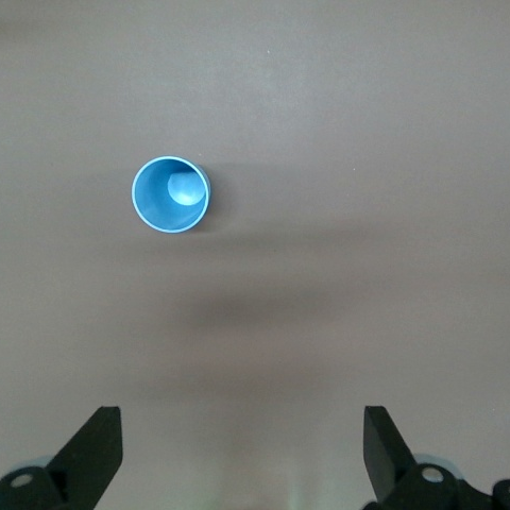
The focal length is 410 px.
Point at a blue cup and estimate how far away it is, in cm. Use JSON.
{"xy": [171, 186], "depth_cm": 52.5}
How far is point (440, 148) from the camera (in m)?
0.524
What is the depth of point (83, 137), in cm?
50.7
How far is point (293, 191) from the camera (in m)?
0.534
